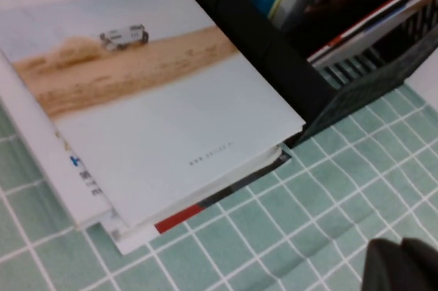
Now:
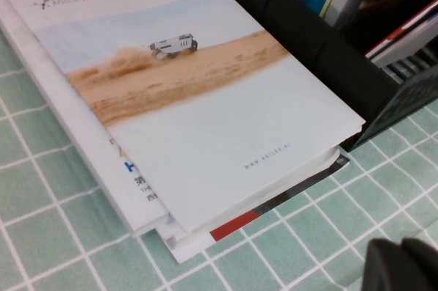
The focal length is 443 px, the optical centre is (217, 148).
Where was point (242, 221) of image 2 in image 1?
[186, 215]
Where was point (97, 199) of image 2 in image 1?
[42, 190]
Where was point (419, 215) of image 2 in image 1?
[352, 211]
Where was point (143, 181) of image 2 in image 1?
[88, 176]
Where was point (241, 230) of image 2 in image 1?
[185, 223]
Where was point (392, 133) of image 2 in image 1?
[332, 131]
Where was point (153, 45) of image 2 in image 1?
[103, 35]
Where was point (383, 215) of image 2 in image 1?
[318, 210]
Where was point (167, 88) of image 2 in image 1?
[116, 81]
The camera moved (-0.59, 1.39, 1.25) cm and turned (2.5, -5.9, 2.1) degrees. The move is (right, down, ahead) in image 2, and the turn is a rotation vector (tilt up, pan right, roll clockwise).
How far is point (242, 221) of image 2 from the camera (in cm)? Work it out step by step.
In image 1: (186, 215)
Lens distortion: small
Without the rotation = (186, 215) rotated by (-2.5, 5.9, -2.1) degrees = (234, 235)
Disparity in y = 235 - 221 = 14 px
Pixels from centre = 235 - 148 = 87 px
Depth = (focal length · move down - pixels from centre · move ahead) / disparity = (443 · 1.39 - 87 · 1.25) / 14 = (615.77 - 108.75) / 14 = 507.02 / 14 = 36.2 cm
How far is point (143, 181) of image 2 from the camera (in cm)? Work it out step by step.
In image 1: (88, 176)
Lens distortion: small
Without the rotation = (88, 176) rotated by (-2.5, 5.9, -2.1) degrees = (137, 198)
Disparity in y = 198 - 181 = 17 px
Pixels from centre = 198 - 148 = 50 px
Depth = (focal length · move down - pixels from centre · move ahead) / disparity = (443 · 1.39 - 50 · 1.25) / 17 = (615.77 - 62.5) / 17 = 553.27 / 17 = 32.5 cm
